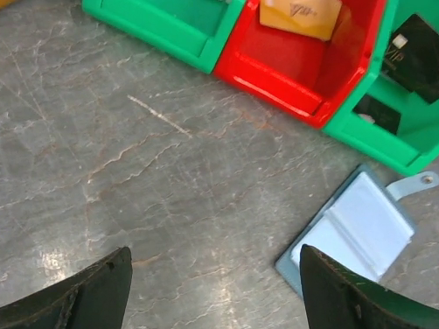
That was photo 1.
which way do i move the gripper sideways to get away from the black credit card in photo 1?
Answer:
left
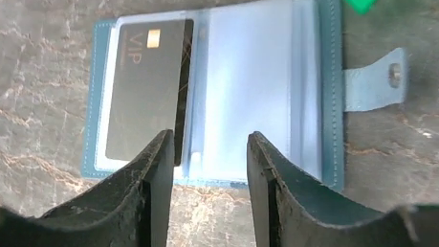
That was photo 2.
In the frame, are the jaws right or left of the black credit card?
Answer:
right
